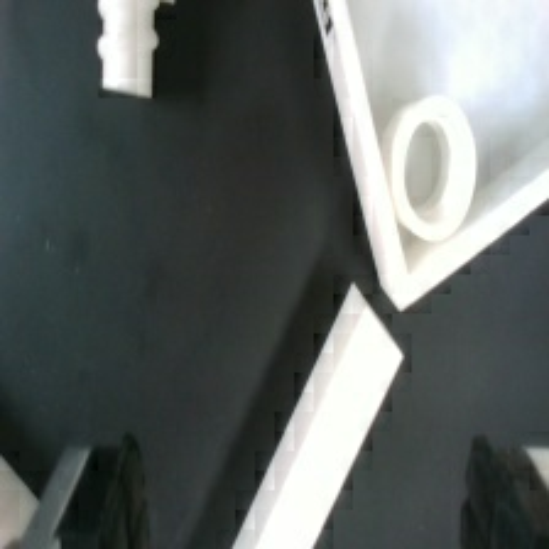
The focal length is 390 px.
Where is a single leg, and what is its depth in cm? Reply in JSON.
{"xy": [128, 45], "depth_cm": 16.1}
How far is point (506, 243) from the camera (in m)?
0.190
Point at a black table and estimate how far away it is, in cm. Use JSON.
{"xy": [172, 295], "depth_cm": 19.1}
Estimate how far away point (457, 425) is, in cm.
19.9
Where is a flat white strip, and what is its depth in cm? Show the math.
Pixel: (344, 405)
Edges: (293, 416), (358, 446)
Size in the image = √((358 - 293)² + (446 - 416)²) = 72 px
True size ≈ 3.4 cm
Distance from the camera = focal length × true size / size in the image = 390 × 3.4 / 72 = 18.4 cm
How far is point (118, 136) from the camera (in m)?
0.183
